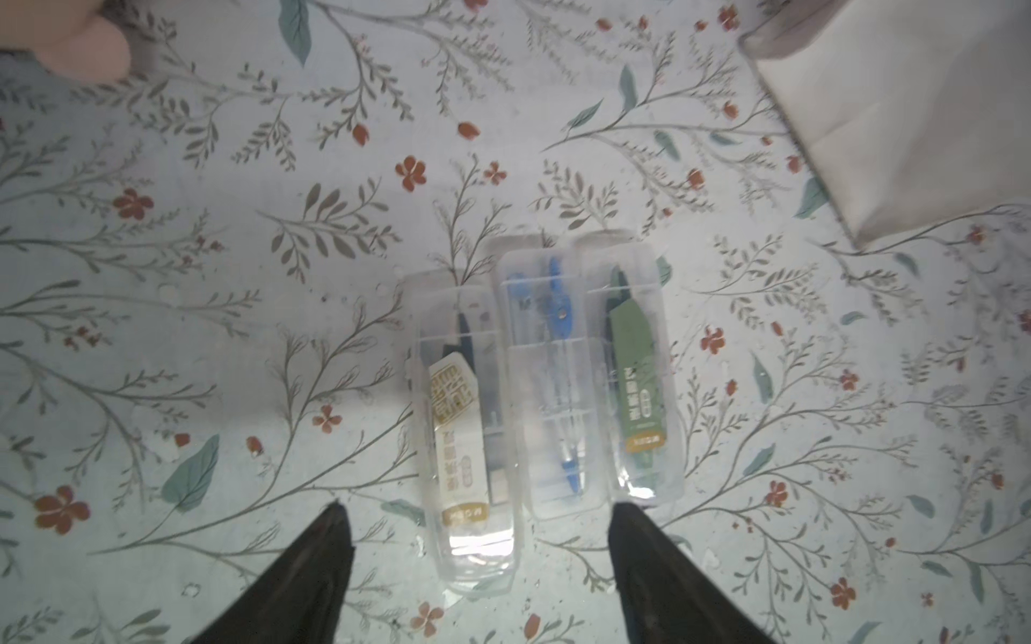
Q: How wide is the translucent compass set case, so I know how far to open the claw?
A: Approximately 14.3 centimeters
